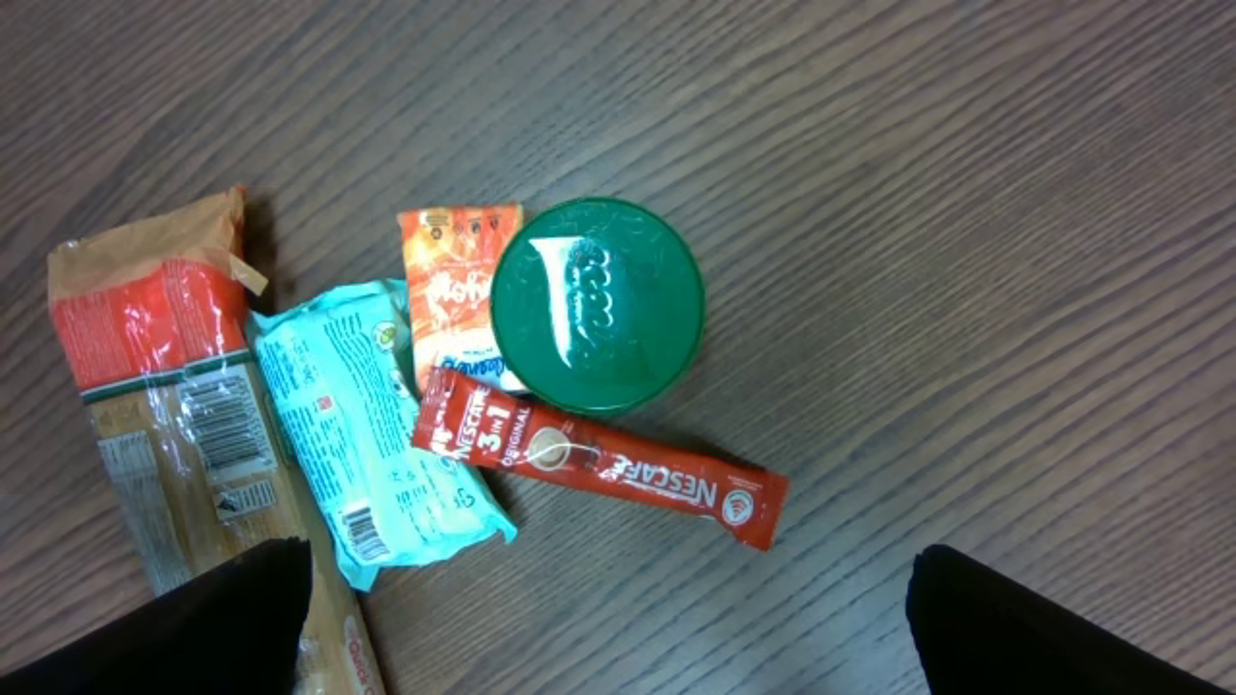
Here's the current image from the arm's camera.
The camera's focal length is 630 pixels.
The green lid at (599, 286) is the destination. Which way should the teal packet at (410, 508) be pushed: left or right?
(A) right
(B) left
(A)

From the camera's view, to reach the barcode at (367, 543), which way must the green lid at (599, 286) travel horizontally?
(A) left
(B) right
(A)

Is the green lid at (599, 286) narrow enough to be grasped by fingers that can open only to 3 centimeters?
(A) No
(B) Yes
(A)

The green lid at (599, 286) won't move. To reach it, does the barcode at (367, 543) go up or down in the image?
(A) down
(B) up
(B)

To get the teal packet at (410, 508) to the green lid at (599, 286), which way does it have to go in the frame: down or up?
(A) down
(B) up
(B)

